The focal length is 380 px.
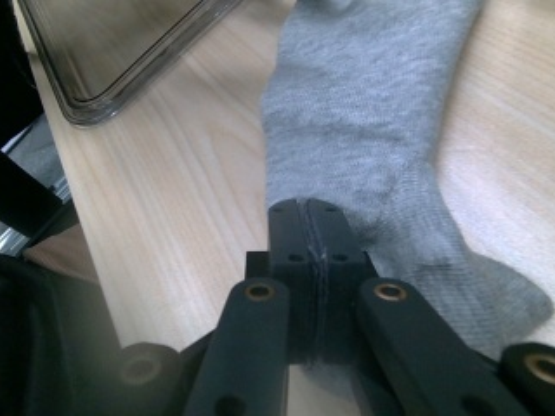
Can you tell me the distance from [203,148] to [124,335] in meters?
0.076

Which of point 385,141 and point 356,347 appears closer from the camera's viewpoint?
point 356,347

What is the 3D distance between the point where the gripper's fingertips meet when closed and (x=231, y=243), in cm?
2.7

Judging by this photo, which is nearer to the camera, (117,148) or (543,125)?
(543,125)

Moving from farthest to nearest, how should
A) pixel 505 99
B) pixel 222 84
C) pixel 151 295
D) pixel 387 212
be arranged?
pixel 222 84 > pixel 151 295 > pixel 505 99 > pixel 387 212

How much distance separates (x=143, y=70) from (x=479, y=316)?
7.04 inches

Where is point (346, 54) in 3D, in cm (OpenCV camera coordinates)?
(2.1, -4.7, 11.4)

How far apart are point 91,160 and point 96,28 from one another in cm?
10.5

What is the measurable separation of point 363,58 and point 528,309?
0.077 m

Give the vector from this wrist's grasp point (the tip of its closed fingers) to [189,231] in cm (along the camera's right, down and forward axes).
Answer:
(-3.8, 0.0, 2.5)

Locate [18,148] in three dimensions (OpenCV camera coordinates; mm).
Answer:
(-1108, -256, 1565)

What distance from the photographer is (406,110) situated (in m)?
0.096

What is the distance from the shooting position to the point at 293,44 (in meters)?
0.128

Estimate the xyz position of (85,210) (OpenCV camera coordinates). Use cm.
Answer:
(-8.6, 0.1, 16.5)

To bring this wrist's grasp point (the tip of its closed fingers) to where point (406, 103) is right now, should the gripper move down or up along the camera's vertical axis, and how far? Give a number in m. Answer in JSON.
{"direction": "up", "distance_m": 0.035}

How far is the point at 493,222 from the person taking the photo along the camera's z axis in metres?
0.098

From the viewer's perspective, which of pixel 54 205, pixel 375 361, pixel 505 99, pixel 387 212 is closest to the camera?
pixel 375 361

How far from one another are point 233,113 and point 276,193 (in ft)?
0.203

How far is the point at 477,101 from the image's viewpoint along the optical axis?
4.45 inches

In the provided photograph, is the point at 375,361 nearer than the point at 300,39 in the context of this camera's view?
Yes

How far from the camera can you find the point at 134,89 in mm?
186

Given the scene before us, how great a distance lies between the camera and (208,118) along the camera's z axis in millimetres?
157

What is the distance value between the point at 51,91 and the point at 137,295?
158mm

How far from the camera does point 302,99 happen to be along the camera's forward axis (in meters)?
0.113

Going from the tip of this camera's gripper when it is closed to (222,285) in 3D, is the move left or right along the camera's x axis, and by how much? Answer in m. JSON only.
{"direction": "left", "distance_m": 0.024}

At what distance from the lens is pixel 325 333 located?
0.076m

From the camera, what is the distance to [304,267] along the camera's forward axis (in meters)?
0.073
